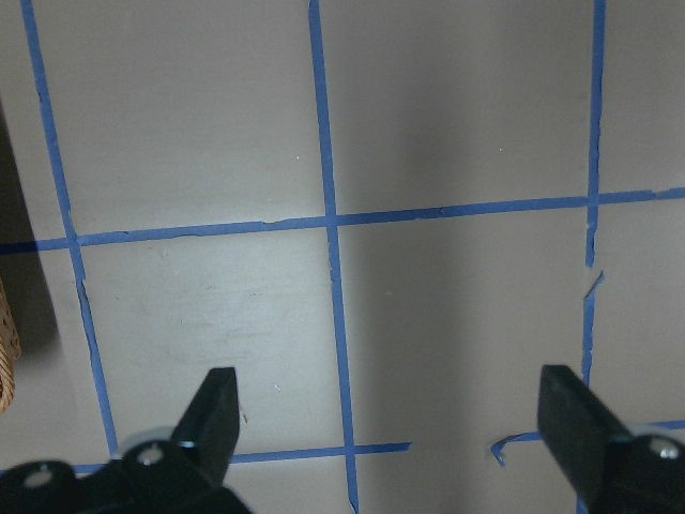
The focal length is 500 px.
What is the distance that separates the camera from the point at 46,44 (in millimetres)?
416

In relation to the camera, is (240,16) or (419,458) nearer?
(240,16)

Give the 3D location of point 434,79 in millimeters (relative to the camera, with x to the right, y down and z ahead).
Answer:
(77, -155, 430)

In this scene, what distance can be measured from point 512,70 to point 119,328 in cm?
42.4

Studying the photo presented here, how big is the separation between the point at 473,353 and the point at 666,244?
0.203m

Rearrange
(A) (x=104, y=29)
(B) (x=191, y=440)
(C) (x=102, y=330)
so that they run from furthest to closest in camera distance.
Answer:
(C) (x=102, y=330)
(A) (x=104, y=29)
(B) (x=191, y=440)

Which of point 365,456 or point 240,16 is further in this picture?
point 365,456

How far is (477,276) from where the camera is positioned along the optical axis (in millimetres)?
459

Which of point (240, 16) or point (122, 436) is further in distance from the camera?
point (122, 436)

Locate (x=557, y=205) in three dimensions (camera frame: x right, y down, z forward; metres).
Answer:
(0.191, -0.049, 0.448)

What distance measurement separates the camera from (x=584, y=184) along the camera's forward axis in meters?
0.446

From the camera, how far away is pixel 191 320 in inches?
18.23

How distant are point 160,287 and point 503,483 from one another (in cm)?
38.4

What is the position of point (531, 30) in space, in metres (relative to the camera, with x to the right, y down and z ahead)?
(0.160, -0.196, 0.425)

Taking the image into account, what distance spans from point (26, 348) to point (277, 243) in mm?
258

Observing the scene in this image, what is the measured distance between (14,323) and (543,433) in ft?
1.589

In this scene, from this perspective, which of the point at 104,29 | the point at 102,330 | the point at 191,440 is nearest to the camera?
the point at 191,440

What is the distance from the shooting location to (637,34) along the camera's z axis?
0.427 metres

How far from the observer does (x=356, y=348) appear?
0.469 meters

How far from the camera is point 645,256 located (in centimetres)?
45.8

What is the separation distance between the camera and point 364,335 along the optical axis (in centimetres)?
46.7

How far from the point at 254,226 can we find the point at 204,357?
134 mm

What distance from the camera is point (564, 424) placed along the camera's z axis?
0.128m
